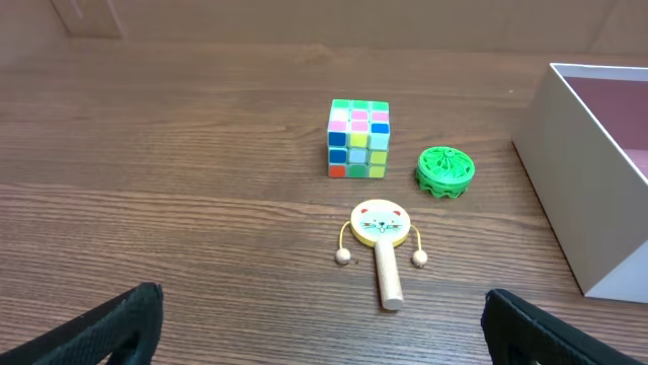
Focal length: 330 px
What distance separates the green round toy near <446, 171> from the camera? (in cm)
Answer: 30.7 centimetres
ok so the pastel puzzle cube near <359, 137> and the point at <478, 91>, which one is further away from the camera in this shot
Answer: the point at <478, 91>
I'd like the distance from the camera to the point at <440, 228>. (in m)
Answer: 0.288 metres
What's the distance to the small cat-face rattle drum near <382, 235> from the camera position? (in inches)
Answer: 10.6 inches
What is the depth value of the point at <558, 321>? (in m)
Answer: 0.071 metres
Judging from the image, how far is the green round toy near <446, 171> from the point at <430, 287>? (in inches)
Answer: 4.4 inches
